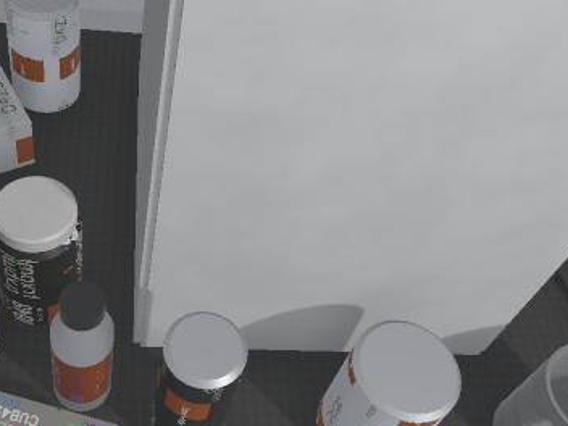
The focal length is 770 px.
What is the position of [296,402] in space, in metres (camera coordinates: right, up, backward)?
(0.009, -0.149, -0.608)

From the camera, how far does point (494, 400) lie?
647 millimetres

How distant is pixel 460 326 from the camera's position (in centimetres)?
62.7

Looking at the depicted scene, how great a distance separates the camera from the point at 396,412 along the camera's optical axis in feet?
1.643

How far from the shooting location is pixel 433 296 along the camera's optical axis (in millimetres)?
583

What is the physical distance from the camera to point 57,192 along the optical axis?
1.761ft

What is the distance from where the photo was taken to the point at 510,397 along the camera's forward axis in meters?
0.620

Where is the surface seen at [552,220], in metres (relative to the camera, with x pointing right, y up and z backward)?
(0.172, -0.005, -0.517)

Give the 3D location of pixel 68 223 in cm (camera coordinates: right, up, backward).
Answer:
(-15.0, -0.7, -52.3)

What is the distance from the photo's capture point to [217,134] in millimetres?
418

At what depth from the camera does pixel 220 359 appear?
468 mm

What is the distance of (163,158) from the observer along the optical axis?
1.418ft
